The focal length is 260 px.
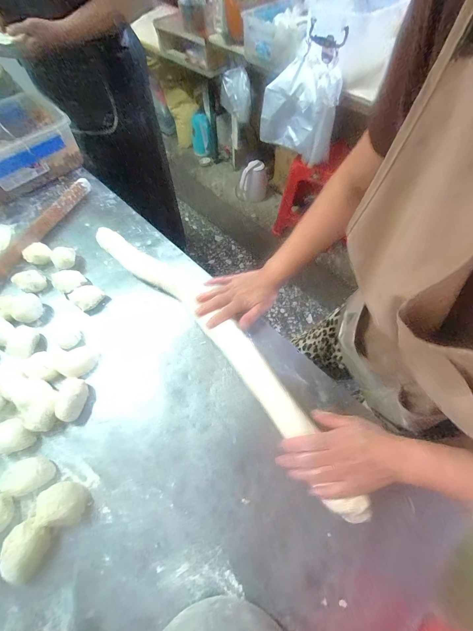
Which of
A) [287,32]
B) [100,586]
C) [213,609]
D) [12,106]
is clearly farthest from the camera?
[287,32]

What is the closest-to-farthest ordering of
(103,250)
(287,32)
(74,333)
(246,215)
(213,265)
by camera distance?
1. (74,333)
2. (103,250)
3. (287,32)
4. (213,265)
5. (246,215)

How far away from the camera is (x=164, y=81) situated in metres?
1.973

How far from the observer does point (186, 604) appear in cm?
32.0

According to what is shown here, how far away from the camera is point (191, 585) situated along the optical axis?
330 millimetres

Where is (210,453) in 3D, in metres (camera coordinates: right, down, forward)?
(-0.040, 0.212, 0.401)

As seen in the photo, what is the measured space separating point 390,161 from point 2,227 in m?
0.840

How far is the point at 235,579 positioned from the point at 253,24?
169.5cm

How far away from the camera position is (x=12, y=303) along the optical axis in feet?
1.694

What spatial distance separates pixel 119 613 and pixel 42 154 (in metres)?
0.939

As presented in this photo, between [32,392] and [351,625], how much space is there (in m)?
0.543

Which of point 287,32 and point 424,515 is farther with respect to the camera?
point 287,32

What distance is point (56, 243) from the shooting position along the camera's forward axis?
2.012 feet

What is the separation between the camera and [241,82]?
1.423 metres

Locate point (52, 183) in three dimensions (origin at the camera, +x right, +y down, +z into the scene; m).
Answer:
(-0.517, -0.372, 0.738)

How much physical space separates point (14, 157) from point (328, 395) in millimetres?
894

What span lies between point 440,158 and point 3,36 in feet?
3.046

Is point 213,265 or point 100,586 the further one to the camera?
point 213,265

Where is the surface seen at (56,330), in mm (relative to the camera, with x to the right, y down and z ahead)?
(-352, 29, 514)

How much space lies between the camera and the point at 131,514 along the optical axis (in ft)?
1.208

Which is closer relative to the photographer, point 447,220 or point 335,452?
point 447,220

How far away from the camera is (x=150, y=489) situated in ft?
1.250

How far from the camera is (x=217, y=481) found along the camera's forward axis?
0.385m
